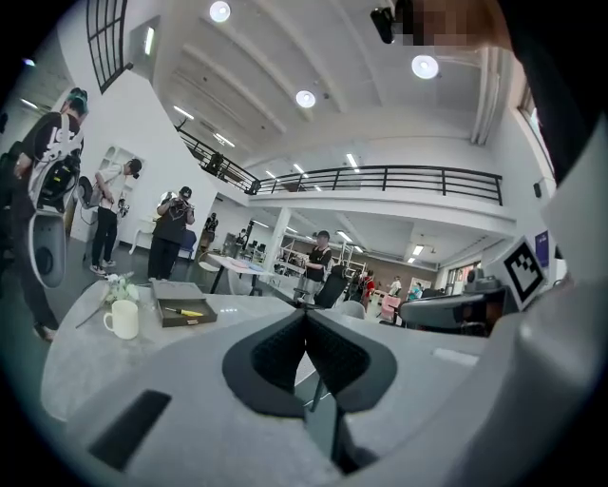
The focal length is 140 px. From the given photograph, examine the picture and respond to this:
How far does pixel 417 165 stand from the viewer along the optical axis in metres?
2.705

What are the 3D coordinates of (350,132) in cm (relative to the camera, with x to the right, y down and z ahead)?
(159.0, -375.4, 420.2)

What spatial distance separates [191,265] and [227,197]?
308.8 centimetres

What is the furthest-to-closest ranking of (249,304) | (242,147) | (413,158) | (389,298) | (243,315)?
(242,147) → (389,298) → (413,158) → (249,304) → (243,315)

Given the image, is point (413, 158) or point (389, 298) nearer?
point (413, 158)

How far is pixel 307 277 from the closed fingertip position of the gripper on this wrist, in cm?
223.5

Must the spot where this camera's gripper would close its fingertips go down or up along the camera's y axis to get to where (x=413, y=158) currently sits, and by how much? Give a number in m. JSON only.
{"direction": "up", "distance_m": 2.179}

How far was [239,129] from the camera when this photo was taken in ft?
19.052

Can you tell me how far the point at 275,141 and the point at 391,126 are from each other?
5.237 meters

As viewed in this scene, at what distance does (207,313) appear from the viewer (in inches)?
20.71

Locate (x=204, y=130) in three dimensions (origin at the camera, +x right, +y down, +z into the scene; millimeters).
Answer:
(-5219, -5714, 5488)

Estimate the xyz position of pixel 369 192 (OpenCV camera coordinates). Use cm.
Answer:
(145.3, -106.7, 298.4)

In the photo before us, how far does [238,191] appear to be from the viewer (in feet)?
17.668

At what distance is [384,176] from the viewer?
307.2cm

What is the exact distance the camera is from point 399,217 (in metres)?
2.629

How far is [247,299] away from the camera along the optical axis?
91.8 cm

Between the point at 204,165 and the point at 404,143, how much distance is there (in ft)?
22.398

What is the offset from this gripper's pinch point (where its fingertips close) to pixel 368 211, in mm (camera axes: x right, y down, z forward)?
(1388, -676, 2855)

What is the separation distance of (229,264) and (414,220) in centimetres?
335.5

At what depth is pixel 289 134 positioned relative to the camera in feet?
18.884

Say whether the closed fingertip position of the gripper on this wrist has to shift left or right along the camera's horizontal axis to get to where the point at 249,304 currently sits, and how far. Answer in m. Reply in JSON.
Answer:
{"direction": "left", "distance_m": 0.361}

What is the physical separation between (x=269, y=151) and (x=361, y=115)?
459.3 cm

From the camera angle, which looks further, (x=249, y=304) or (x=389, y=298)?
(x=389, y=298)

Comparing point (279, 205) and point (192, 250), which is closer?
point (192, 250)

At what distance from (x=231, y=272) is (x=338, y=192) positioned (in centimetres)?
305.2

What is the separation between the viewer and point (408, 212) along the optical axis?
2471 millimetres

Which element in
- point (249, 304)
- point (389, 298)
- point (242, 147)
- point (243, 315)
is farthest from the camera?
point (242, 147)
